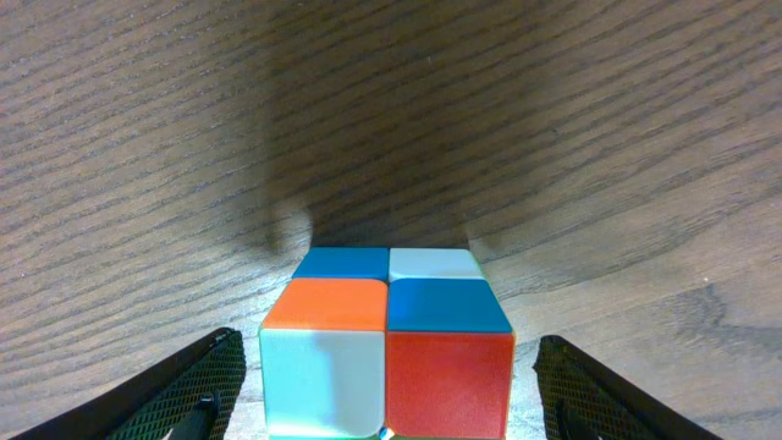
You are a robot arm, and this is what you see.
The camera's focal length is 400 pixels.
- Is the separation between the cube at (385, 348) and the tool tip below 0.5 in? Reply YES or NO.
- NO
